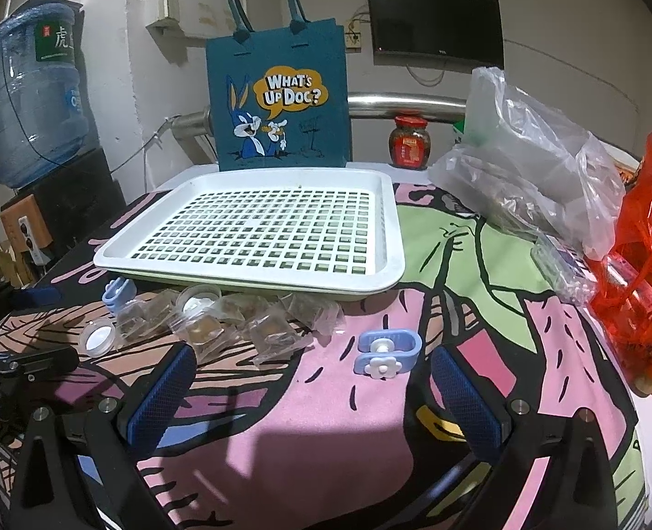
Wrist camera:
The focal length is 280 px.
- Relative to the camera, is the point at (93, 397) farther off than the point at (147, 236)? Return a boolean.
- false
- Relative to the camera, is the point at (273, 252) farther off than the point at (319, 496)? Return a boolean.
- true
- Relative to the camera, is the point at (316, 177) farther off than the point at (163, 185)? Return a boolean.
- false
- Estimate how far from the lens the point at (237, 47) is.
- ~38.7cm
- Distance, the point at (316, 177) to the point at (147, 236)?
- ~24.8cm
